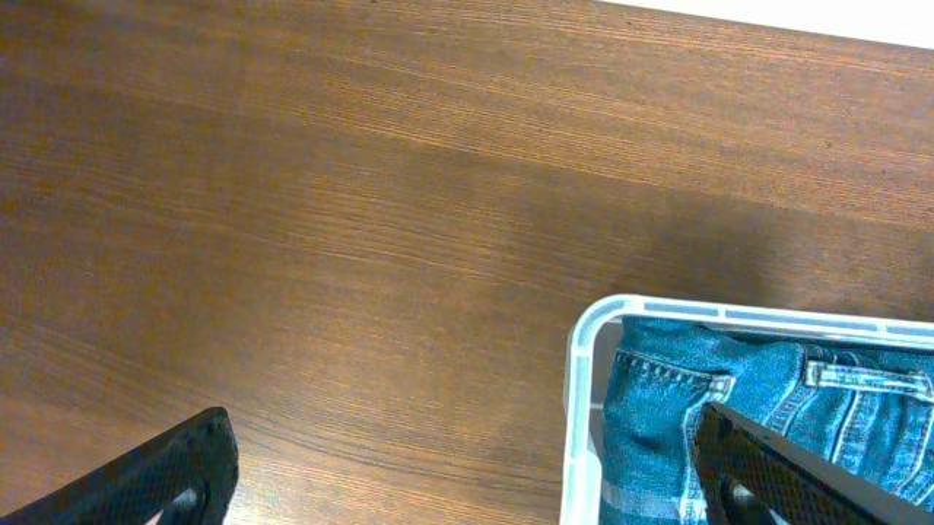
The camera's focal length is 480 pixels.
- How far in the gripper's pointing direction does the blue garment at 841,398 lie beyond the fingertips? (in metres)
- 0.132 m.
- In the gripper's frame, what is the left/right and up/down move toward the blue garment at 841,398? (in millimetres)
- Right 209 mm / down 111 mm.
